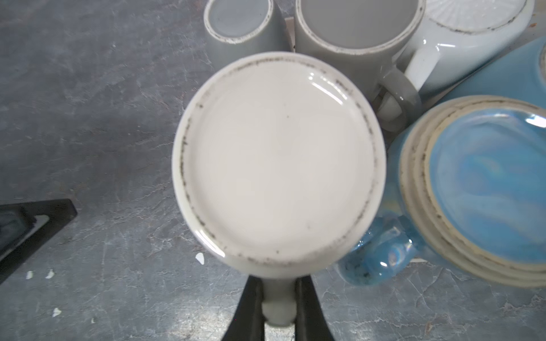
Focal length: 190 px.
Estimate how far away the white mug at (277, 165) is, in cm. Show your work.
True size ≈ 7.6 cm
Edge pixels: (209, 250), (348, 79)
Size in the image = √((348 - 209)² + (250 - 79)²) = 220 px
Depth = focal length · true size / size in the image = 190 · 7.6 / 220 = 6.6 cm
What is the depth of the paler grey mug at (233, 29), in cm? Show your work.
True size ≈ 5.9 cm
Edge pixels: (205, 37), (282, 17)
Size in the image = √((282 - 205)² + (37 - 17)²) = 80 px
Depth = focal length · true size / size in the image = 190 · 5.9 / 80 = 14.0 cm
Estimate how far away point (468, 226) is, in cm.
8.3
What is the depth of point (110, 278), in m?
0.220
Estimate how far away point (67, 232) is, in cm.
23.9
